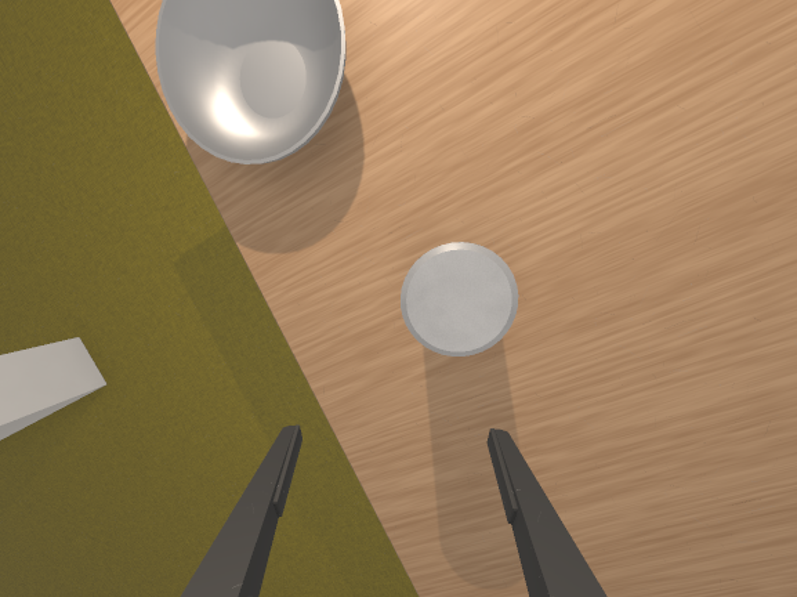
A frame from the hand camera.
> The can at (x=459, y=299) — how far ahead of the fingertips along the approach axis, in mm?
Roughly 104 mm.
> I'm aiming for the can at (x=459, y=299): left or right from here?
Right.
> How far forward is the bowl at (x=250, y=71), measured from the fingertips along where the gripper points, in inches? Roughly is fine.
Roughly 12 in.
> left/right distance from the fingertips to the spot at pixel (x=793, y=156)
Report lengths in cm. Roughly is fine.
28 cm right.
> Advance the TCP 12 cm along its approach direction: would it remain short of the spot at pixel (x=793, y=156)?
Yes.
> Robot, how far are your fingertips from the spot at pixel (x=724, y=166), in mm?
Roughly 330 mm.
